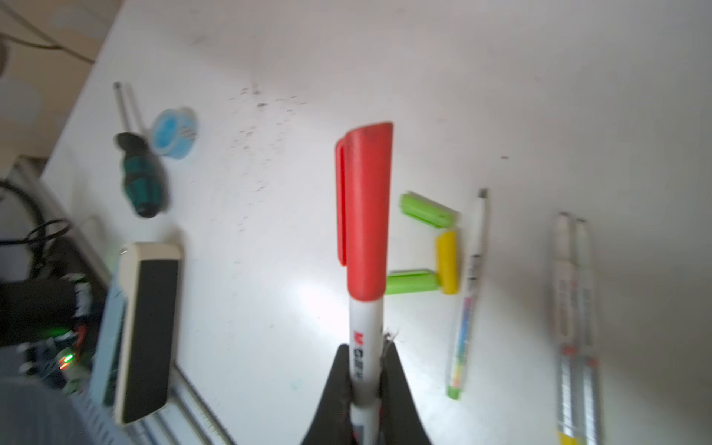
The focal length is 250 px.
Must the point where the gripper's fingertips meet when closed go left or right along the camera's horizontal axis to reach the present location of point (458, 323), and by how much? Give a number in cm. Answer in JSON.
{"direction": "right", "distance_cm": 6.8}

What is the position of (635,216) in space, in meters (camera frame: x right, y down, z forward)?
(0.168, 0.001, 0.155)

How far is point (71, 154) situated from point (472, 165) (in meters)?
0.55

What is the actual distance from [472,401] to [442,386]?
0.065 ft

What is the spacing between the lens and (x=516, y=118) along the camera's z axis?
184 mm

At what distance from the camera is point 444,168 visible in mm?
196

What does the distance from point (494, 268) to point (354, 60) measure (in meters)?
0.21

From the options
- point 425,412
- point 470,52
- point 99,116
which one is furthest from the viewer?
point 99,116

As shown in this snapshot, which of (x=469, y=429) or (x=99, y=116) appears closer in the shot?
(x=469, y=429)

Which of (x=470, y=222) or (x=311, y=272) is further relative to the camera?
(x=311, y=272)

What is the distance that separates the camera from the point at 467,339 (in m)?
0.17

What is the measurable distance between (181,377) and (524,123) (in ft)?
1.25

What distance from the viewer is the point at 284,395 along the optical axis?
0.705ft

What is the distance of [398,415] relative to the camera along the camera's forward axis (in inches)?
2.43

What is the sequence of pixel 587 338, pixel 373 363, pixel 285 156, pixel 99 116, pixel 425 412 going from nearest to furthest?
pixel 373 363 → pixel 587 338 → pixel 425 412 → pixel 285 156 → pixel 99 116

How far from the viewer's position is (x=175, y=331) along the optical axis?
26.3 centimetres

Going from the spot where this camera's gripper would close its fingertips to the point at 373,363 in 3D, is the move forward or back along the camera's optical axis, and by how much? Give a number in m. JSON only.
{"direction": "back", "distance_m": 0.023}

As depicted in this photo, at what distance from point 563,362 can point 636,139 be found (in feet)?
0.46

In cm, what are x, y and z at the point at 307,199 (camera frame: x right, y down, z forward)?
(-5.3, -1.4, 23.2)

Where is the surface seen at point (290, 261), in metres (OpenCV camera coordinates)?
(-0.068, 0.040, 0.229)

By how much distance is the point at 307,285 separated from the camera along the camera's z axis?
221 mm

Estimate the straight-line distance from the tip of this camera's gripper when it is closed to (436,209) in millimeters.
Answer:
122

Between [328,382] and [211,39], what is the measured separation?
1.250ft

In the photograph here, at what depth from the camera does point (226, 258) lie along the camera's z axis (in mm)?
254

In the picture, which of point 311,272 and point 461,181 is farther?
point 311,272

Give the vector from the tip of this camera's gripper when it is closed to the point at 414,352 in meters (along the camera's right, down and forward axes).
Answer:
(0.038, 0.045, 0.092)

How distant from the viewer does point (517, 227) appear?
175mm
